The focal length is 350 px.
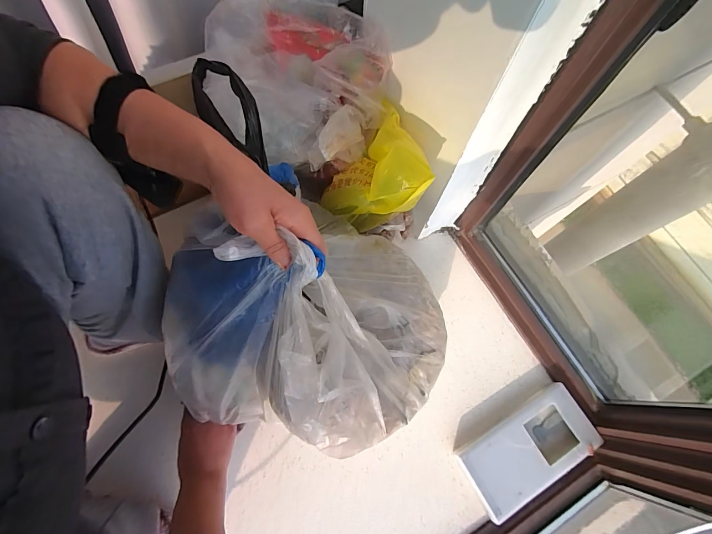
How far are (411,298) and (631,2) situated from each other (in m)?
0.345

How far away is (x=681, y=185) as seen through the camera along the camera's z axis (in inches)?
22.89

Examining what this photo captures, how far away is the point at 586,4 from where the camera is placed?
28.9 cm

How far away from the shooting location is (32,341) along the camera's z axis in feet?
0.732

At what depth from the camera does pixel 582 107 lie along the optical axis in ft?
1.260

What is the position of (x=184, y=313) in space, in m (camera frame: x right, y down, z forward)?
(-0.202, 0.054, 0.414)

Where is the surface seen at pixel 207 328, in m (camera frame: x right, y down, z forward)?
(-0.164, 0.068, 0.388)

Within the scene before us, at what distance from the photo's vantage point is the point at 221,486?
1.534 feet

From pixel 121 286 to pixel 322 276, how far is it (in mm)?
243

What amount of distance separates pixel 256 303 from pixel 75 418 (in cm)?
15.9

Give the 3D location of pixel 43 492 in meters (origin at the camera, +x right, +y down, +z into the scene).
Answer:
(-0.190, 0.137, 0.217)

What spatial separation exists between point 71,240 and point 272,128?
31.4 centimetres

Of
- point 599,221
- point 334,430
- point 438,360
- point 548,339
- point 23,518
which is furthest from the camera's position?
point 599,221

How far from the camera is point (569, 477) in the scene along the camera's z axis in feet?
1.812

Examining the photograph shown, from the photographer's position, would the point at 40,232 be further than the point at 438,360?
No

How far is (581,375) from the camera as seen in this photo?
1.988ft

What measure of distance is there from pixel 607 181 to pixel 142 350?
4.816 ft

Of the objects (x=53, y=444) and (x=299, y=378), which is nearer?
(x=53, y=444)

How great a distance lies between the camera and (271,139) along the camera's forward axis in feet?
1.691

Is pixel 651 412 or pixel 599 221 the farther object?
pixel 599 221

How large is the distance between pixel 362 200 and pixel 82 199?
30.4 centimetres

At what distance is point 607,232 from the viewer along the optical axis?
30.09 inches

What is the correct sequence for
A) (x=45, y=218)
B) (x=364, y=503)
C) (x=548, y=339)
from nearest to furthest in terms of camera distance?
(x=45, y=218) → (x=364, y=503) → (x=548, y=339)
